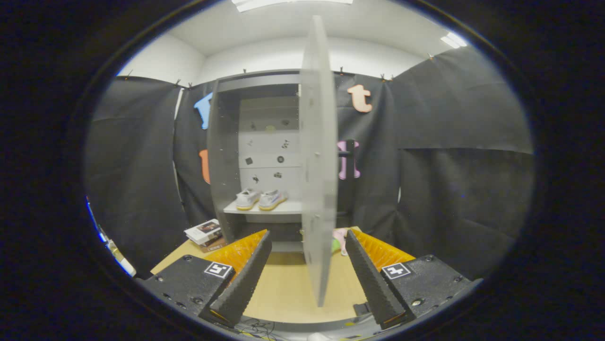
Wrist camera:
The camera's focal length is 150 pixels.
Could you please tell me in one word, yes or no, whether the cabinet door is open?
Yes

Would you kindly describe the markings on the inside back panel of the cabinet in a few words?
Small dark shapes on white

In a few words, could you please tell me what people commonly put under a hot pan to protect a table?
A trivet

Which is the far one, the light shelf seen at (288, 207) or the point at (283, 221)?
The point at (283, 221).

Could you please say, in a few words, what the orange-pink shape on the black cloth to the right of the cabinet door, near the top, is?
A letter t

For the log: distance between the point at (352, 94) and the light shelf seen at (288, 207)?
953 mm.

